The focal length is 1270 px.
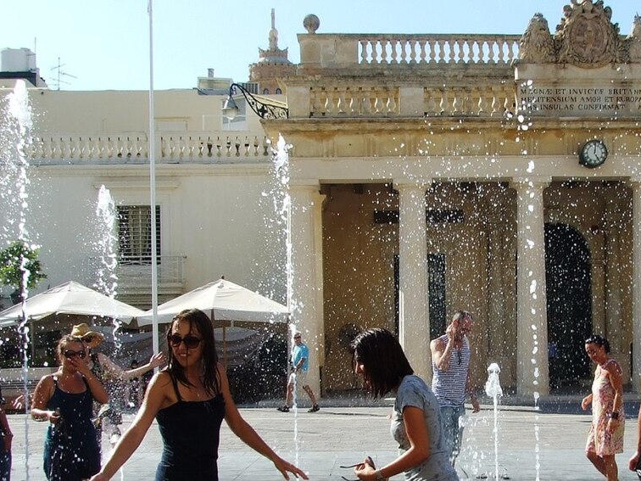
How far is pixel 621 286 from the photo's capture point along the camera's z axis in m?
25.7

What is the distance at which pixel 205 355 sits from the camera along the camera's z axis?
18.8 feet

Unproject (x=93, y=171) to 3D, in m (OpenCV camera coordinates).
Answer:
(-4.49, -1.37, 25.77)

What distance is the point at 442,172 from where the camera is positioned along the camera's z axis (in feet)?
71.5

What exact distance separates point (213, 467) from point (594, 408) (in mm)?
4338

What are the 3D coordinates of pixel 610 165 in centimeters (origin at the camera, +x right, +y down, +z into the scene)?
(501, -130, 2162)

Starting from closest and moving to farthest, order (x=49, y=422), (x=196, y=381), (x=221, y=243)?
(x=196, y=381)
(x=49, y=422)
(x=221, y=243)

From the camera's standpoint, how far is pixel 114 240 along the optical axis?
2550cm

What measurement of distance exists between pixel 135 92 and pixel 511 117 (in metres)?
12.2

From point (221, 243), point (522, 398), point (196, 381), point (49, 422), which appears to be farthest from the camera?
point (221, 243)

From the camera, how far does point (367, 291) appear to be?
25714 mm

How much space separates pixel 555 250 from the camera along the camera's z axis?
1028 inches

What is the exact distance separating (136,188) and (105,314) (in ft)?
16.9

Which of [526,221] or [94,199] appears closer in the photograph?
[526,221]

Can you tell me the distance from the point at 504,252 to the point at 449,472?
67.0 ft

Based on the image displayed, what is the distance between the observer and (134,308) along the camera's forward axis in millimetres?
22791

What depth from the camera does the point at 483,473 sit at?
11.4 metres

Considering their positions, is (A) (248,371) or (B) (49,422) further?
(A) (248,371)

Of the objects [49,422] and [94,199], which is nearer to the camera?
[49,422]

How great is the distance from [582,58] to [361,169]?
171 inches

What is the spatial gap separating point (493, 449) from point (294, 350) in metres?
7.18

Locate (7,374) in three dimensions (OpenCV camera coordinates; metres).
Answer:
(-5.24, 2.25, 21.88)

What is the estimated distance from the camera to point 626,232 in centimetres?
2558
